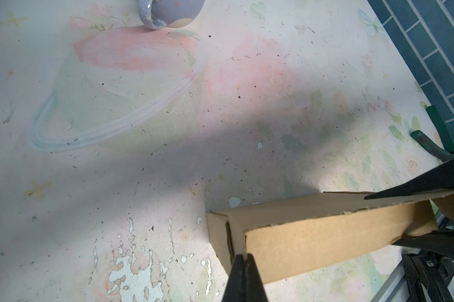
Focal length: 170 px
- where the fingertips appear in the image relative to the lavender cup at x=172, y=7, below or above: below
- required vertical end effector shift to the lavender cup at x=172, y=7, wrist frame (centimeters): up: 15.9
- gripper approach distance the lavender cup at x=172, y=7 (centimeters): 25.5
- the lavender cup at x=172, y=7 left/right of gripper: left
